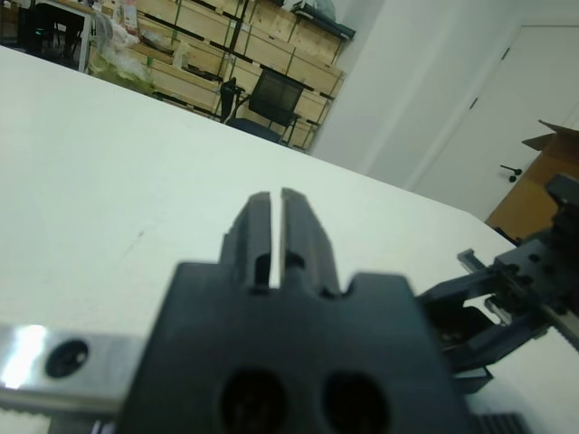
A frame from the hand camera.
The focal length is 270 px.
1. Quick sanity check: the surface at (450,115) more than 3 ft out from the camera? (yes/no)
yes
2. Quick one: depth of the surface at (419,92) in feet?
8.3
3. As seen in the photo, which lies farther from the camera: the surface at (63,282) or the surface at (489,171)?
surface at (489,171)
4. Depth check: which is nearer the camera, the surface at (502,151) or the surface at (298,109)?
surface at (502,151)
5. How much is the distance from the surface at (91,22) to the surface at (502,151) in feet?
11.8
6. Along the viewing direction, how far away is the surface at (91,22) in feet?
7.5
